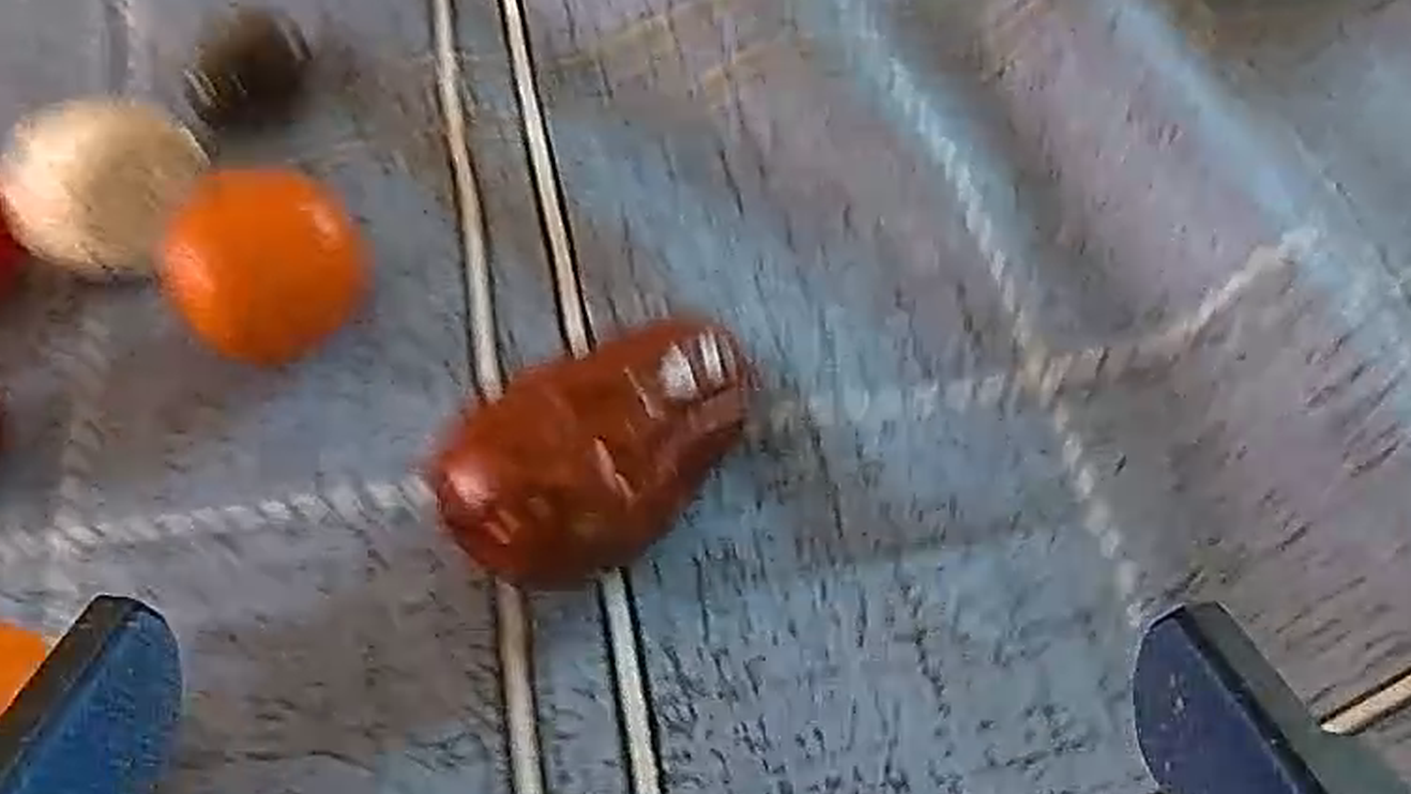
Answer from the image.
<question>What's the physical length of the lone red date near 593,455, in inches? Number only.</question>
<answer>1.8</answer>
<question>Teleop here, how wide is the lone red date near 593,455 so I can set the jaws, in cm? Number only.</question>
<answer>2.8</answer>
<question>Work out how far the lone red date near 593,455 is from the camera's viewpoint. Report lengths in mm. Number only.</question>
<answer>144</answer>
